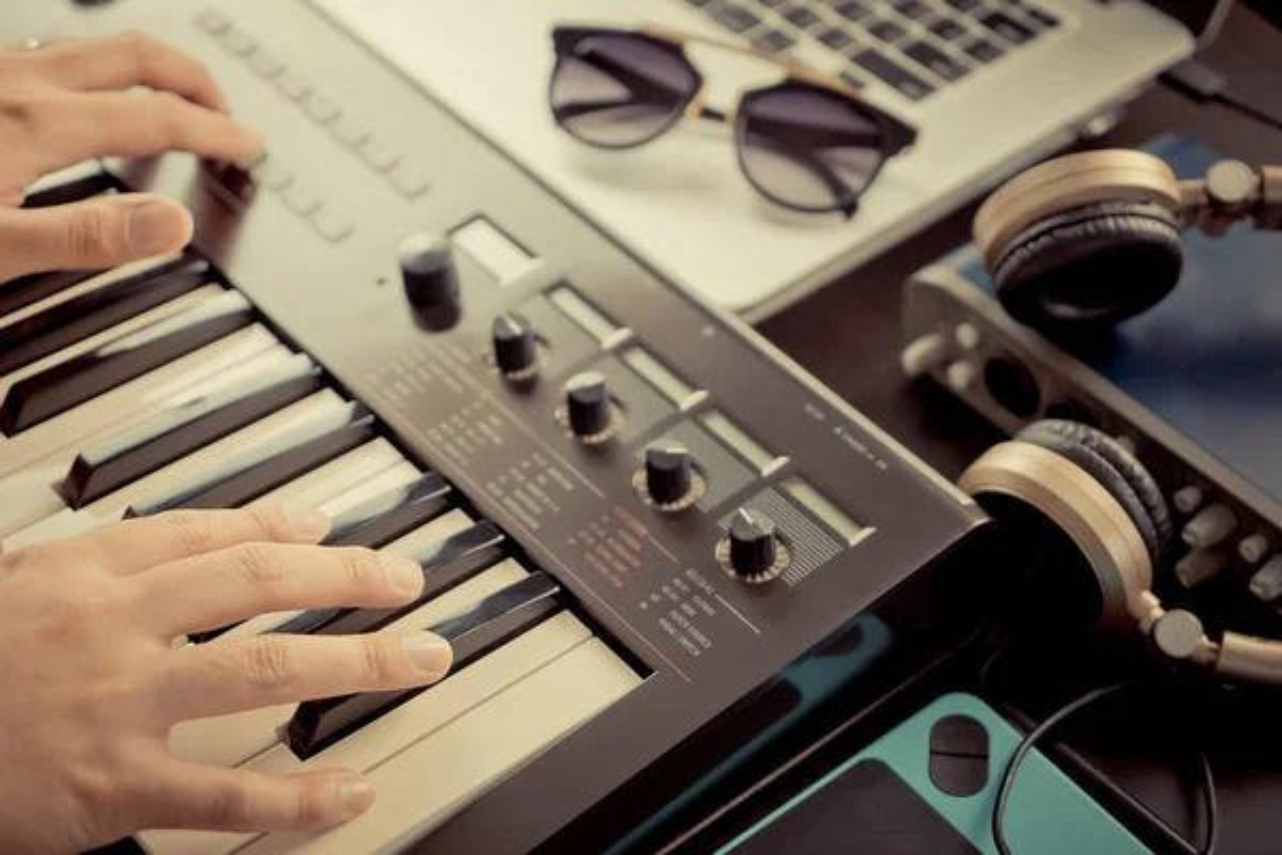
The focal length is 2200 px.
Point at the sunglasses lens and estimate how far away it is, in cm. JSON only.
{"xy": [620, 88], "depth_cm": 87.4}
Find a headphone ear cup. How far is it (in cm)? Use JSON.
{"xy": [1090, 266], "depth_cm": 71.6}
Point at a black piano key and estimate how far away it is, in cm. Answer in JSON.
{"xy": [466, 653], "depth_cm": 66.3}
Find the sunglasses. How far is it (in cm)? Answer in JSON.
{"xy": [768, 120], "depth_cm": 85.3}
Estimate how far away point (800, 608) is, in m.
0.670
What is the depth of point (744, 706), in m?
0.654
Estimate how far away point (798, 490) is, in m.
0.702
